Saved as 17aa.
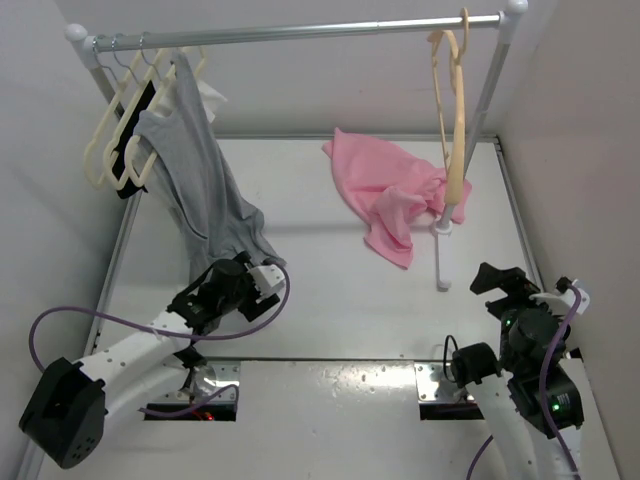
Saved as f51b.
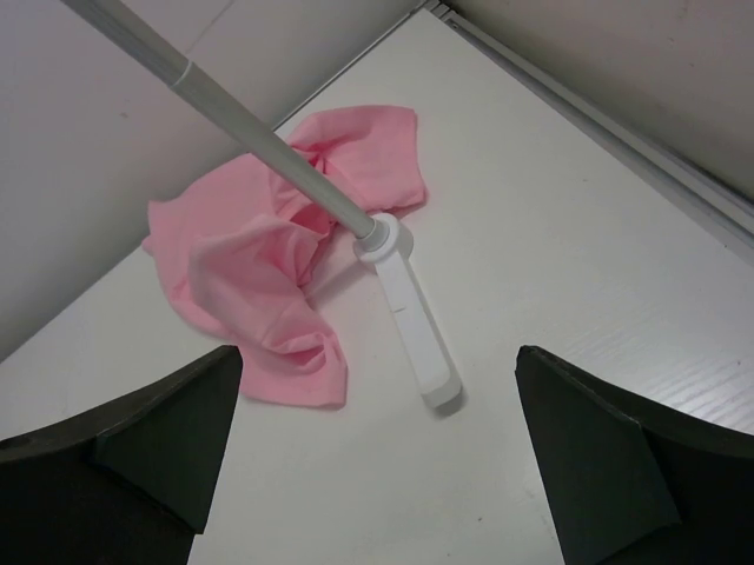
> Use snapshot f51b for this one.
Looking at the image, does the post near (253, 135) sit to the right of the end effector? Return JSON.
{"answer": false}
